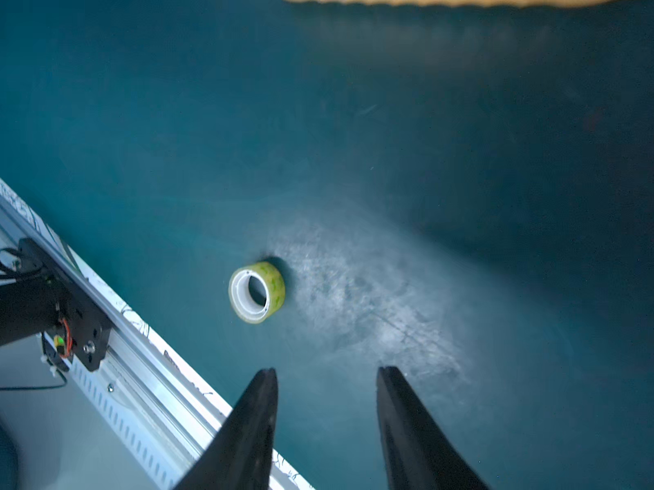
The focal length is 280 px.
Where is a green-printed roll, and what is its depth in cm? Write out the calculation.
Position in the image: (253, 312)
Edge pixels: (230, 302), (284, 284)
Size in pixels = √((284 − 230)² + (302 − 284)²) = 57 px
Actual size ≈ 4.4 cm
Distance = focal length × actual size ÷ size in pixels = 280 × 4.4 ÷ 57 = 21.6 cm
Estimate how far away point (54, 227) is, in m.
0.339
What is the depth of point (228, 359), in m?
0.241
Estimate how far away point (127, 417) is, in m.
0.312
